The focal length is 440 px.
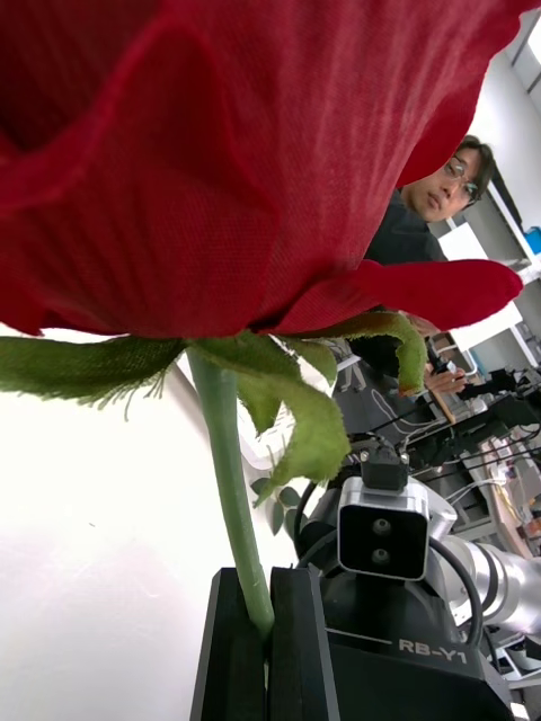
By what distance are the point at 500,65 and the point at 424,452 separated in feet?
14.73

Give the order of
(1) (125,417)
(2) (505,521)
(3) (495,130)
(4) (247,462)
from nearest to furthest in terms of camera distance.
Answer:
(1) (125,417), (4) (247,462), (2) (505,521), (3) (495,130)

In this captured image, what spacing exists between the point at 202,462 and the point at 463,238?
365.8 centimetres

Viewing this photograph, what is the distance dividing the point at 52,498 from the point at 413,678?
344mm

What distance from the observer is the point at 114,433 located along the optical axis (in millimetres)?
508

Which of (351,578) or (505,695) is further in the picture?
(351,578)

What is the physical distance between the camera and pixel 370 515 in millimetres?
206

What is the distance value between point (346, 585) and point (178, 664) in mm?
287

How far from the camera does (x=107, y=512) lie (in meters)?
0.45

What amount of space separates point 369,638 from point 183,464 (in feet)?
1.31

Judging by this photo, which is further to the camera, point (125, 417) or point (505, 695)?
point (125, 417)

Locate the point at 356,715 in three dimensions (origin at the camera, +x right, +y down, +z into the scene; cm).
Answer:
(4.0, 15.9, 19.5)

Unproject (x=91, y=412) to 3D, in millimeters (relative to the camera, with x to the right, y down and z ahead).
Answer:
(-198, 59, 495)

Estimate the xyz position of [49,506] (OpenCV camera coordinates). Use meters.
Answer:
(-0.201, 0.134, 0.403)

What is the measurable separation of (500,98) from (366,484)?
491.7 cm

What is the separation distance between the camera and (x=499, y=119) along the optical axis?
13.071ft

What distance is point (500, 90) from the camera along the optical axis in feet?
12.95

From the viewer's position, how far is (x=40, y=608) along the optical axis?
0.36m

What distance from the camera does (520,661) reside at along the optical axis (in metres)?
1.84

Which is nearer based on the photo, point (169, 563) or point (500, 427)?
point (169, 563)

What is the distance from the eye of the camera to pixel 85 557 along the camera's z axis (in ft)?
1.34

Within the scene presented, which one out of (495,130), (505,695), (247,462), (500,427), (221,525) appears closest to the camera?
(505,695)

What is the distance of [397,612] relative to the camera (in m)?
0.22
